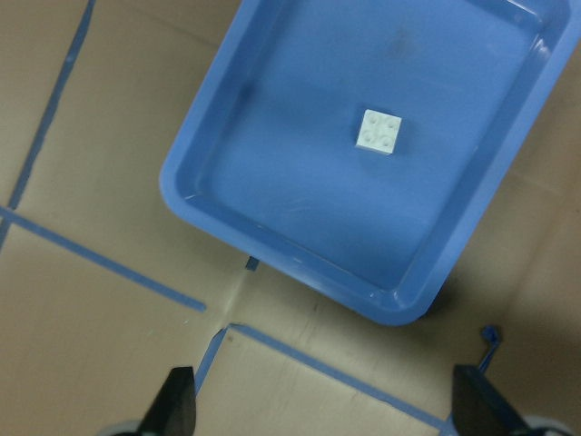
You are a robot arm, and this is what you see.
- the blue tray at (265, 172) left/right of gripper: left
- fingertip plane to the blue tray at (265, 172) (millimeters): 265
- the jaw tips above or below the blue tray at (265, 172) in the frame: below
